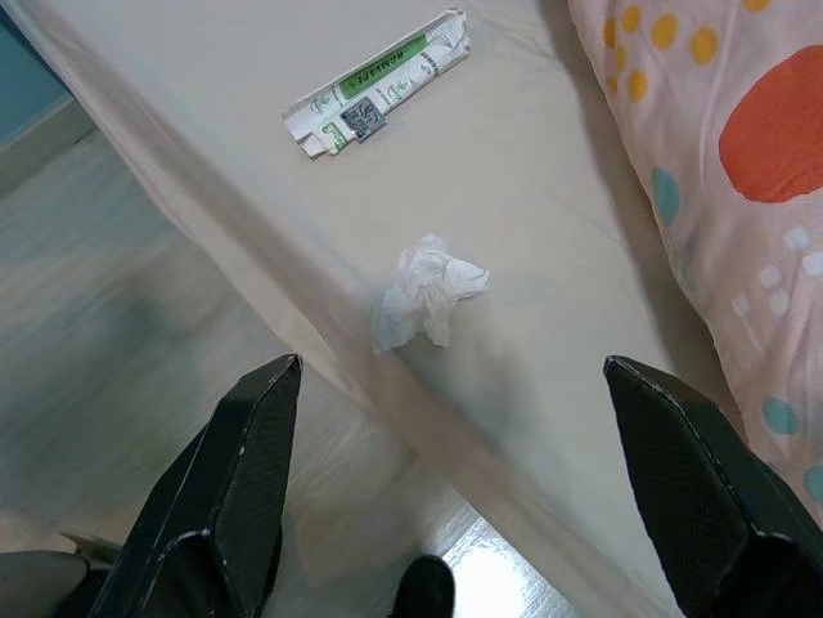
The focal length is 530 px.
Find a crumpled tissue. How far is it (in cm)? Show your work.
Position in the image: (430, 295)
Edges: (394, 348), (454, 256)
Size in the image = √((454 - 394)² + (348 - 256)²) = 110 px
Physical size ≈ 6.3 cm
Distance = focal length × physical size / size in the image = 530 × 6.3 / 110 = 30.4 cm
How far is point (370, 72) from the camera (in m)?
0.372
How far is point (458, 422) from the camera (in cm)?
31.4
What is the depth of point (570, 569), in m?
0.329
